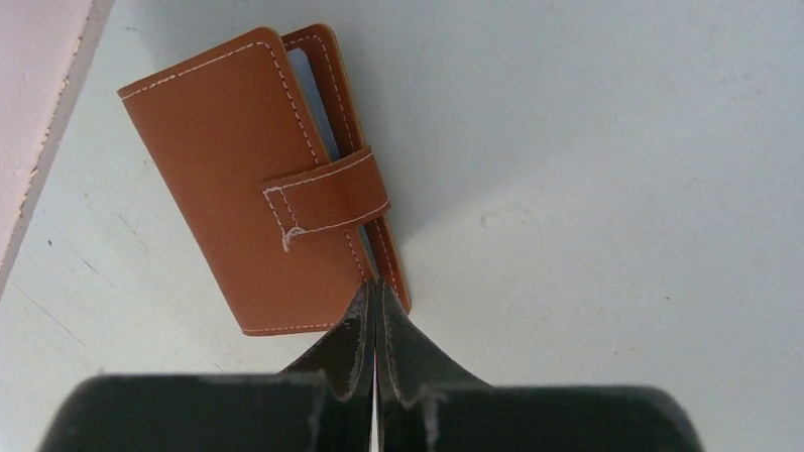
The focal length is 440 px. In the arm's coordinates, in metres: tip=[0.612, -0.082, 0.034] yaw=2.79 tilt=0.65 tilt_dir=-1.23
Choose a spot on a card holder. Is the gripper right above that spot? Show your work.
Card holder: at (276, 206)
Where the gripper would land: (394, 272)
Offset right in the image ≈ -0.032 m
Offset up in the image ≈ 0.029 m
Image right, in the arm's axes = (cos(yaw), sin(yaw)) = (cos(2.79), sin(2.79)) = (-0.939, 0.344)
Image up, in the arm's axes = (-sin(yaw), cos(yaw)) = (-0.344, -0.939)
Move = offset right * image right + offset up * image up = -0.032 * (-0.939, 0.344) + 0.029 * (-0.344, -0.939) = (0.020, -0.038) m
Target = tip + move = (0.612, -0.082) + (0.020, -0.038) = (0.632, -0.120) m
Length of the move = sqrt(0.020^2 + (-0.038)^2) = 0.043 m
Lined up (within 0.02 m)? 0.043 >= 0.02, so no
